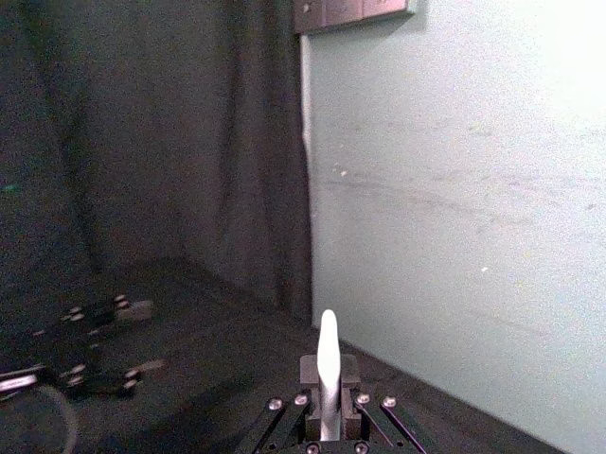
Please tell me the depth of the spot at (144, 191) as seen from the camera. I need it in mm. That's 781 millimetres.
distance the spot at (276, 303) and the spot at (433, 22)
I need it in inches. It comes to 27.7 inches.
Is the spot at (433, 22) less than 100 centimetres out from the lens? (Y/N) Y
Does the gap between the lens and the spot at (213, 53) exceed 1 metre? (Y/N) N
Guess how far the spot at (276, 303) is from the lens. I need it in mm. The depth is 968 millimetres.
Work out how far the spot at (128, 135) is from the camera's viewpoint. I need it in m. 0.731 metres.
